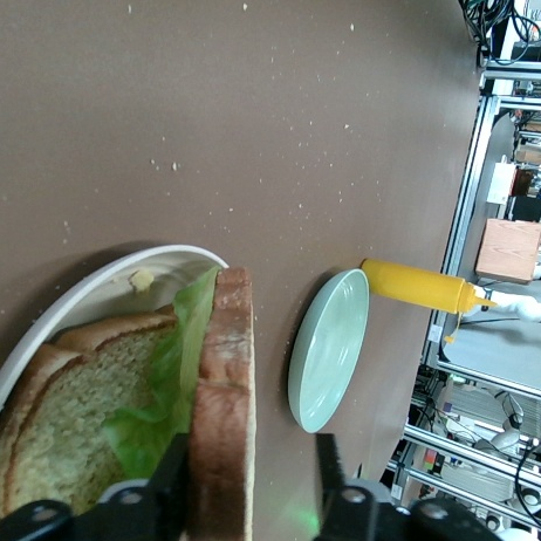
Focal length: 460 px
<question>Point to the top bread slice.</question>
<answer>[224, 420]</answer>
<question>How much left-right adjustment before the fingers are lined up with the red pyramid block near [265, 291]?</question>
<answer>No red pyramid block in this image</answer>
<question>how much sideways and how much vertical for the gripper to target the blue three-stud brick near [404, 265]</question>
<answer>Can't see any blue three-stud brick</answer>
